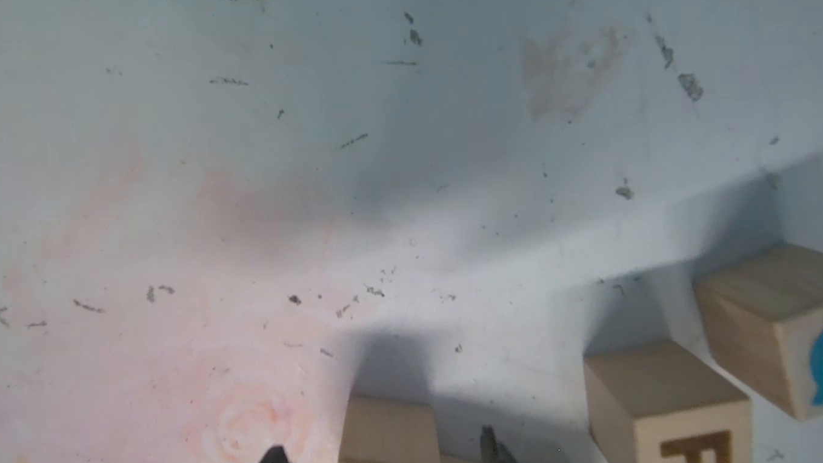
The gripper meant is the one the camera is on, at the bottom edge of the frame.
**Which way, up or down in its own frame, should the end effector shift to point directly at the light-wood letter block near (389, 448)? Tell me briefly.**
You'd move down.

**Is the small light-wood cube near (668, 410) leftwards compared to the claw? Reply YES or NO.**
NO.

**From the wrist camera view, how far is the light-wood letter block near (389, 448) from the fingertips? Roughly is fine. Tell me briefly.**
Around 3cm to the light-wood letter block near (389, 448).

